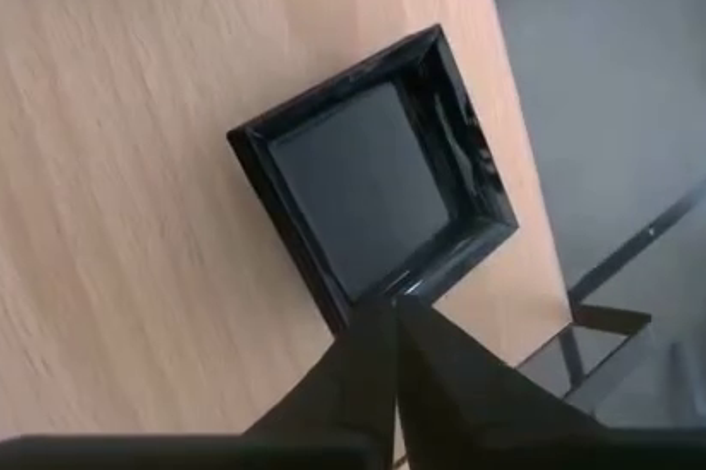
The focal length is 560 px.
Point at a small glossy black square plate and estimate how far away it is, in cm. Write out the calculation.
Pixel: (367, 160)
Edge pixels: (331, 79), (443, 290)
Apparent size = √((443 − 331)² + (290 − 79)²) = 239 px
Actual size ≈ 6.5 cm
Depth = focal length × actual size / apparent size = 560 × 6.5 / 239 = 15.2 cm
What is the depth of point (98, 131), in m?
0.126
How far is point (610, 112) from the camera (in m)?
1.809
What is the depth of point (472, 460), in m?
0.064
